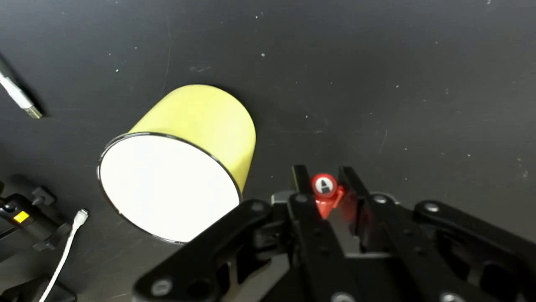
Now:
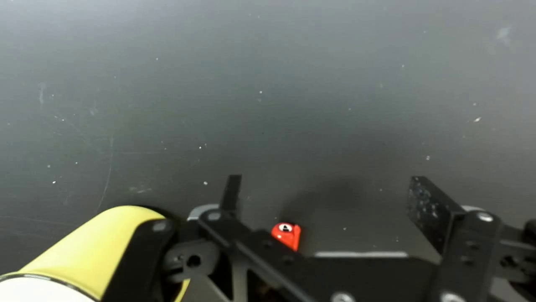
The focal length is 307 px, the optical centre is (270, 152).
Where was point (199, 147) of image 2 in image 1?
[256, 17]
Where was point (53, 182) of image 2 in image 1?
[116, 70]
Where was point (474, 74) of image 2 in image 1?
out of view
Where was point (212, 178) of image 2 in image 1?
[270, 49]
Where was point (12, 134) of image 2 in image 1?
[68, 24]
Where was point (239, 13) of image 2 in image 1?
out of view
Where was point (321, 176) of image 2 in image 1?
[378, 35]
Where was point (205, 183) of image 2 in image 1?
[263, 54]
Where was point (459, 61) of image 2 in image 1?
out of view
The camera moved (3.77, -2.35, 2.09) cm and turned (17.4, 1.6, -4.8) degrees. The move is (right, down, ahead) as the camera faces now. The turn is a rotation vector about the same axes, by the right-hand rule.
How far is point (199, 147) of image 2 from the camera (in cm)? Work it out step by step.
Same point in image 1: (256, 17)
Lens distortion: small
With the camera's turn undone = (256, 17) rotated by (-17.4, -1.6, 4.8) degrees = (256, 117)
Shift in x = 256 − 199 = 57 px
Pixels from centre = 256 − 270 = -14 px
Depth = (focal length × move right − pixels from centre × move ahead) ÷ shift = (307 × 3.77 − (-14) × 2.09) ÷ 57 = (1157.39 − (-29.26)) ÷ 57 = 1186.65 ÷ 57 = 20.8 cm
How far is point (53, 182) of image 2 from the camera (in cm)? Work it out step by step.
Same point in image 1: (116, 70)
Lens distortion: small
With the camera's turn undone = (116, 70) rotated by (-17.4, -1.6, 4.8) degrees = (115, 152)
Shift in x = 115 − 53 = 62 px
Pixels from centre = 115 − 270 = -155 px
Depth = (focal length × move right − pixels from centre × move ahead) ÷ shift = (307 × 3.77 − (-155) × 2.09) ÷ 62 = (1157.39 − (-323.95)) ÷ 62 = 1481.34 ÷ 62 = 23.9 cm
